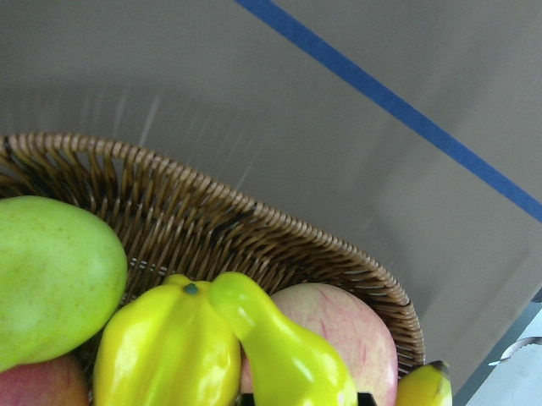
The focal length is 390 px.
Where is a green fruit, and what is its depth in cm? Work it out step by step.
Pixel: (63, 258)
Edges: (63, 203), (63, 353)
Apparent size = 353 − 203 = 150 px
Actual size ≈ 6.6 cm
Distance from the camera = focal length × actual size / apparent size = 390 × 6.6 / 150 = 17.2 cm
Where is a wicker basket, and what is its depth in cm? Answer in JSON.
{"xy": [178, 220], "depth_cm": 20.8}
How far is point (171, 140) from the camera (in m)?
0.206
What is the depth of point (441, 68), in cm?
22.1
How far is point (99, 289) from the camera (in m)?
0.167
